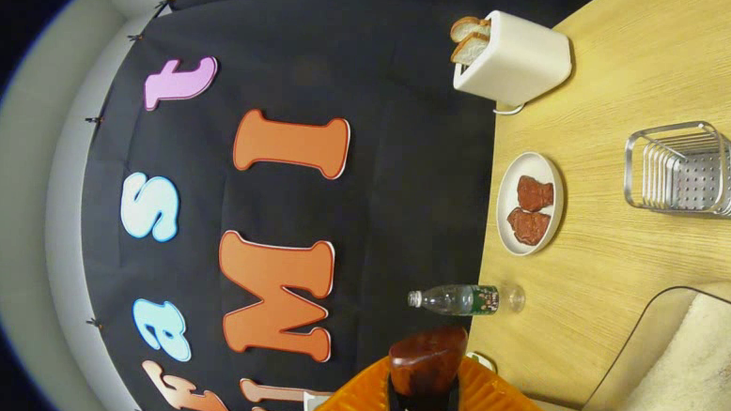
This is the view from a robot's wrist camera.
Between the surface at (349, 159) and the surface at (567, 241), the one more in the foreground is the surface at (567, 241).
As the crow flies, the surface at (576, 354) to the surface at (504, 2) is 906 millimeters.
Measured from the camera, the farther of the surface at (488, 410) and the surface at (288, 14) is the surface at (288, 14).
